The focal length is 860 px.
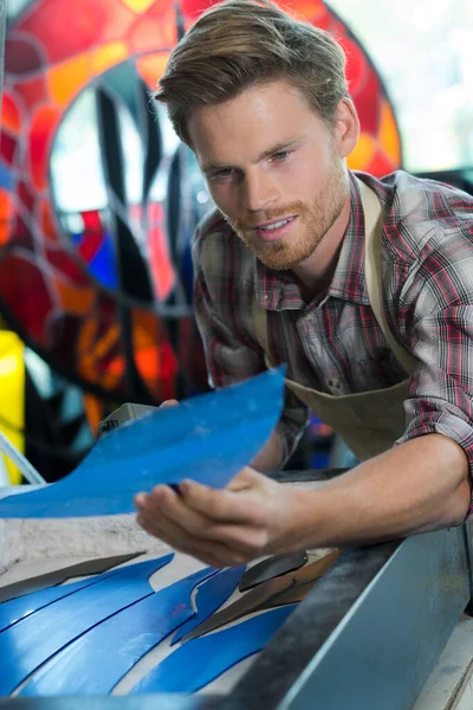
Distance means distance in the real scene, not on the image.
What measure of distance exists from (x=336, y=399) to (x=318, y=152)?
35cm

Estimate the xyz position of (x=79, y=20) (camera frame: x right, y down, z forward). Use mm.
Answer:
(-484, -1032, 2668)

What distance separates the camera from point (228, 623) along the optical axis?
756mm

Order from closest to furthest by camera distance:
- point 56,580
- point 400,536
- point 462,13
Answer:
point 400,536, point 56,580, point 462,13

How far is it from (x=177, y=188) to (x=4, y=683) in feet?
6.94

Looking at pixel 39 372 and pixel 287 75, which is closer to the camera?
pixel 287 75

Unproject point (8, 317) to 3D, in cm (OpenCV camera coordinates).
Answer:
(-72, -12, 272)

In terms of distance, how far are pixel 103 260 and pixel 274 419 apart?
222 centimetres

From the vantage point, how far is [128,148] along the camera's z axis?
8.71 ft

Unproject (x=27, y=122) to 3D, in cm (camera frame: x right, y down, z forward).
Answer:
(-65, -73, 270)

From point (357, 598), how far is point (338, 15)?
2.20 meters

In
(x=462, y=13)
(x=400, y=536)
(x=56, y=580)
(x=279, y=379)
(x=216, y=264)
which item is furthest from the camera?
(x=462, y=13)

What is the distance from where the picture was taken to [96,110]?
8.70ft

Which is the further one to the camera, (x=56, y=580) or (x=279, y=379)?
(x=56, y=580)

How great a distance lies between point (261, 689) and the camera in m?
0.48

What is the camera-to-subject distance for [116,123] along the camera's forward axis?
265 centimetres

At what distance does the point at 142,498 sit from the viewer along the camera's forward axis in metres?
0.59

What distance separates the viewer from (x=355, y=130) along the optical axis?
1.17 m

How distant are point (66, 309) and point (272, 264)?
1734 mm

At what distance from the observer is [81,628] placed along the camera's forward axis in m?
0.76

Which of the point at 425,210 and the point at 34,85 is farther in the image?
the point at 34,85

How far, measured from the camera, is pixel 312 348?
1.18 metres

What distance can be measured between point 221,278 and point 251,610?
62cm
